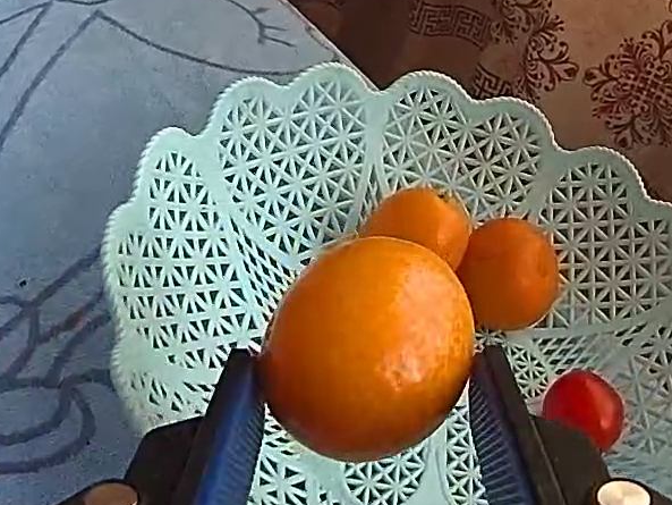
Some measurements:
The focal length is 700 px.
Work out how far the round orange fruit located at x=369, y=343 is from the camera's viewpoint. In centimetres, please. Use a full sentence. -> The camera is separated from the round orange fruit located at x=369, y=343 by 10.6 centimeters.
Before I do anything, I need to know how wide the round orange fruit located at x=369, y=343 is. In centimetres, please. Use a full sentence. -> A grasp on the round orange fruit located at x=369, y=343 requires a jaw opening of about 3.3 centimeters.
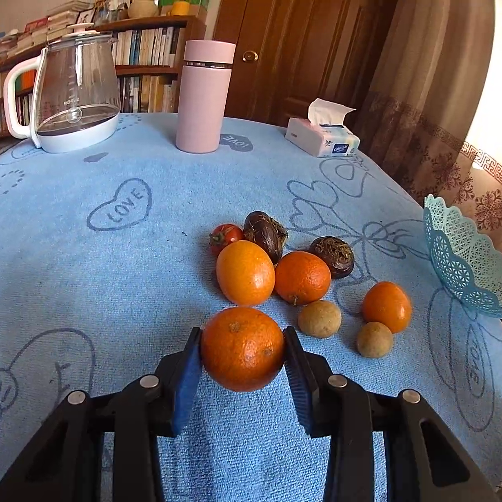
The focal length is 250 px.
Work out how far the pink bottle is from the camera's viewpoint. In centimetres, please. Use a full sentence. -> The camera is separated from the pink bottle by 21.6 centimeters.
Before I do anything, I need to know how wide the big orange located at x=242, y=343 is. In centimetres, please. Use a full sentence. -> A grasp on the big orange located at x=242, y=343 requires a jaw opening of about 3.5 centimeters.
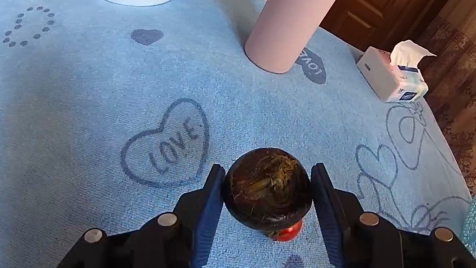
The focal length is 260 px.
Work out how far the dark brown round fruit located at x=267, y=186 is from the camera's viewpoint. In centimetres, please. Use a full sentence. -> The camera is separated from the dark brown round fruit located at x=267, y=186 by 10.6 centimeters.
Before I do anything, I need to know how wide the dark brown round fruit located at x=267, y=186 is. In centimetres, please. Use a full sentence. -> A grasp on the dark brown round fruit located at x=267, y=186 requires a jaw opening of about 3.8 centimeters.
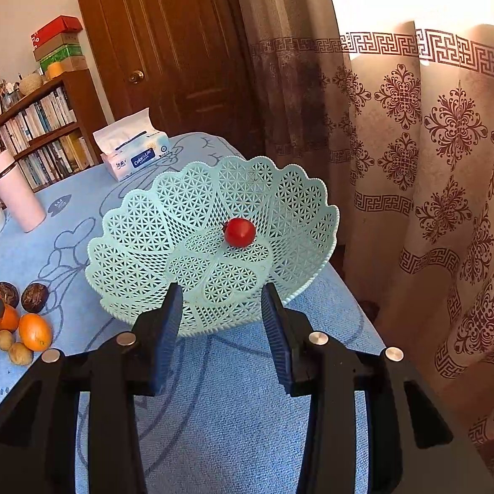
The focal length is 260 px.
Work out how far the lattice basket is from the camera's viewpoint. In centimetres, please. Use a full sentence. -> The camera is separated from the lattice basket by 27.2 centimeters.
